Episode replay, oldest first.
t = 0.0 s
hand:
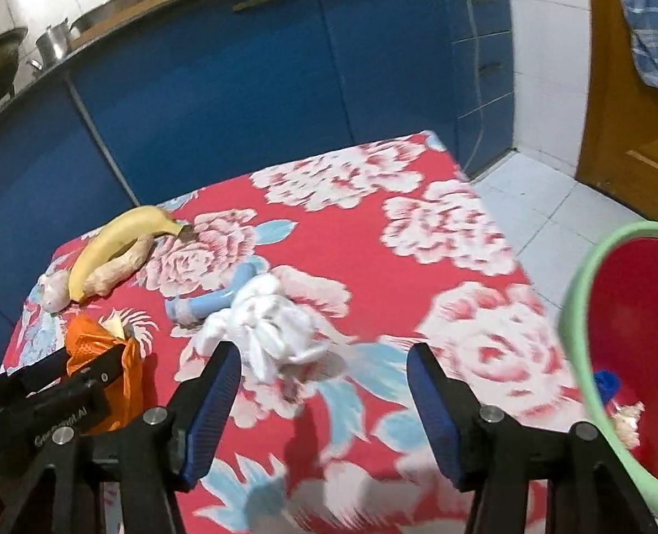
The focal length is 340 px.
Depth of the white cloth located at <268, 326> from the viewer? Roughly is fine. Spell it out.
one hundred sixty-eight millimetres

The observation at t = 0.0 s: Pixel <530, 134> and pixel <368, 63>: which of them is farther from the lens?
pixel <530, 134>

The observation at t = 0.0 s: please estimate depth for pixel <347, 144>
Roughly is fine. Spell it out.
seven hundred thirty-three millimetres

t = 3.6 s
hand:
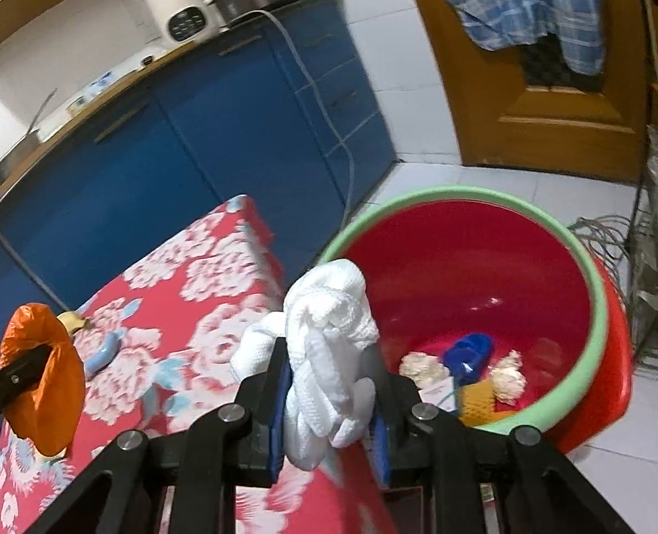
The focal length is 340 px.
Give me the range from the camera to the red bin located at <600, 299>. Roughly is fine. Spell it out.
one hundred seventy-nine millimetres

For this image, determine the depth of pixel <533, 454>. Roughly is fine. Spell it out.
fifty-seven millimetres

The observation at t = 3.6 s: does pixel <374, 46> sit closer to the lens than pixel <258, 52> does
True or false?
false

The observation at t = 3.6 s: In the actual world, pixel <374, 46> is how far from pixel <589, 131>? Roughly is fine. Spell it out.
eight hundred twelve millimetres

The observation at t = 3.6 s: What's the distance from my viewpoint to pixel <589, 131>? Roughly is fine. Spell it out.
seven hundred eighty-six millimetres

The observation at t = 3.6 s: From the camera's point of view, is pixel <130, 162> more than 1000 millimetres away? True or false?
false

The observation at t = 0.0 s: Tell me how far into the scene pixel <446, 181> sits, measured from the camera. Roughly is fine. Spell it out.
two hundred eighty-three millimetres

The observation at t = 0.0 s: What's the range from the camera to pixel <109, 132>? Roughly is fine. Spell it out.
four hundred thirty-seven millimetres

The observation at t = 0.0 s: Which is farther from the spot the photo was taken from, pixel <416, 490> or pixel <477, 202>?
pixel <477, 202>

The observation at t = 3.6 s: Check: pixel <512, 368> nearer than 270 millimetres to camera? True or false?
false

